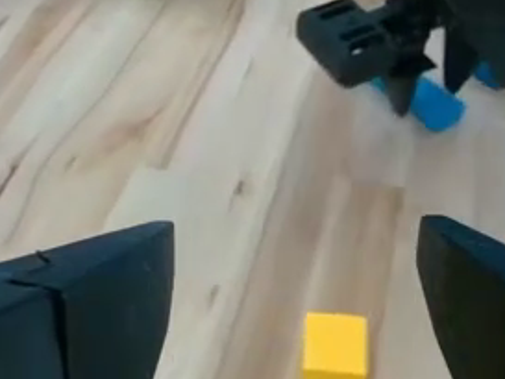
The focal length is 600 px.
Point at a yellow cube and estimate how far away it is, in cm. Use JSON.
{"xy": [333, 331], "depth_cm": 29.3}
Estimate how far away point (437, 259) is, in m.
0.10
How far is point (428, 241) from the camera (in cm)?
10.2
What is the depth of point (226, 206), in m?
0.38
